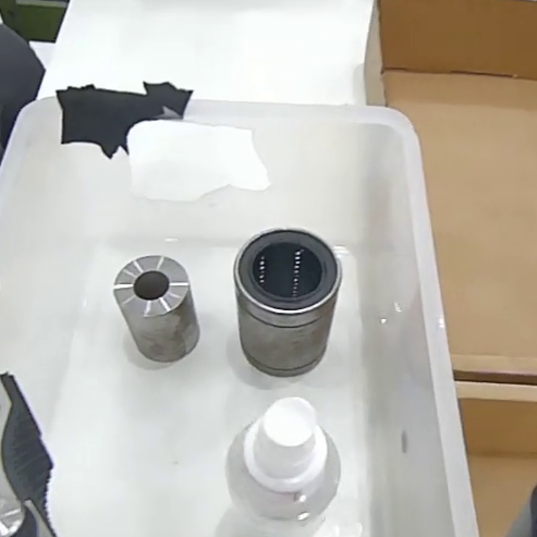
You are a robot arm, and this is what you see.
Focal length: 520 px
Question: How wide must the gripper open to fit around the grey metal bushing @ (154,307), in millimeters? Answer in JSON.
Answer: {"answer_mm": 36}

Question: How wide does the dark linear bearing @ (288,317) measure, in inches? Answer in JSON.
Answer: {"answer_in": 1.8}

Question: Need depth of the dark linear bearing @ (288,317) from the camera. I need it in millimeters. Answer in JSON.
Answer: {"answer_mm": 240}

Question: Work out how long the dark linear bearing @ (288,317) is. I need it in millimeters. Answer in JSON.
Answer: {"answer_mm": 79}

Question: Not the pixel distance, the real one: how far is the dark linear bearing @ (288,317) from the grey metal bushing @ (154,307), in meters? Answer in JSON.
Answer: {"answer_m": 0.070}

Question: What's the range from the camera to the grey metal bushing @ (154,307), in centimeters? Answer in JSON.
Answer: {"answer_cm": 25.9}

